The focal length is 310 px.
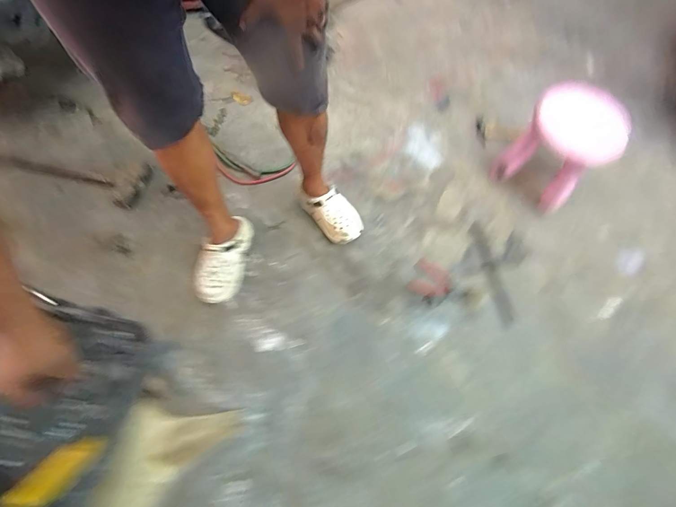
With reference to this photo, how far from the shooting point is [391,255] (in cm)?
106.5

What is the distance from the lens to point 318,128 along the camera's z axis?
78.2 cm

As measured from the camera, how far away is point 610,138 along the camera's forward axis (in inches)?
36.33

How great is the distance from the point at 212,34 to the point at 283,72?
0.99m

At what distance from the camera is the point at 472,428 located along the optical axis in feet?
2.85

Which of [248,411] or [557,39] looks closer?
[248,411]

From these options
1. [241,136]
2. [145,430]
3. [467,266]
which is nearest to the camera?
[145,430]

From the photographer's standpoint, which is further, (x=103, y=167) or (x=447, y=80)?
(x=447, y=80)

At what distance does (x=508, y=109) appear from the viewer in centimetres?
127.1

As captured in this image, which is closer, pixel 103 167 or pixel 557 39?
pixel 103 167

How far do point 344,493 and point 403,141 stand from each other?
1175mm

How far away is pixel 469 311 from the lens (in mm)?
1002

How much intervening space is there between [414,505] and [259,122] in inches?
53.20

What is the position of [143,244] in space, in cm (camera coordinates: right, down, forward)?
(-64.3, -2.9, 103.6)

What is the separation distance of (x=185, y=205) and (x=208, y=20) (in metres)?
0.93

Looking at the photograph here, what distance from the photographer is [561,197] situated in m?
1.01

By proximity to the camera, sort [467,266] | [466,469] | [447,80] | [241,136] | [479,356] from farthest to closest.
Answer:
[447,80] → [241,136] → [467,266] → [479,356] → [466,469]

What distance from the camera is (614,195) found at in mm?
1255

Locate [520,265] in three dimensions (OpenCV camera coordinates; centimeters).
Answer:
(62.4, 4.1, 107.1)

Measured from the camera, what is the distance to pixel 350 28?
4.946 feet

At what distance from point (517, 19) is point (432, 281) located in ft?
4.74

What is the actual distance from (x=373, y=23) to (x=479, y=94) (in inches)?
25.60

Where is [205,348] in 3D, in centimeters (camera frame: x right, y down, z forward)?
(-37.9, 27.4, 89.8)
